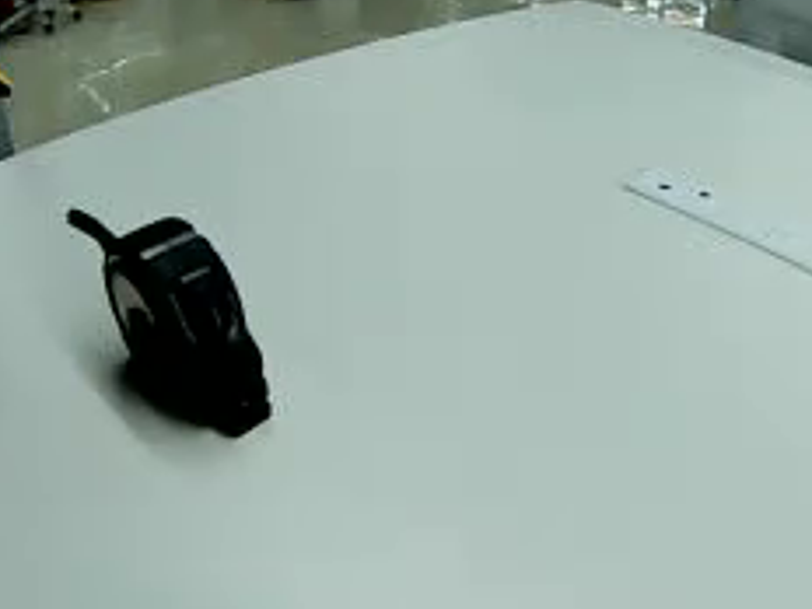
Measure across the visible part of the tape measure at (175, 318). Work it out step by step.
True size ≈ 10.7 cm
Endpoints: (143, 230), (218, 433)
Size in the image = sqrt((218 - 143)^2 + (433 - 230)^2) = 216 px
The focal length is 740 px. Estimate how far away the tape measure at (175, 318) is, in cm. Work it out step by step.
Distance = focal length * true size / size in the image = 740 * 10.7 / 216 = 36.7 cm
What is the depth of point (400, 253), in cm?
49.0
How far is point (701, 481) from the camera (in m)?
0.324
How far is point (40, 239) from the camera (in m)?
0.519
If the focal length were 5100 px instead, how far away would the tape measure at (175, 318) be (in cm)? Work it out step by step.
Distance = focal length * true size / size in the image = 5100 * 10.7 / 216 = 252.6 cm
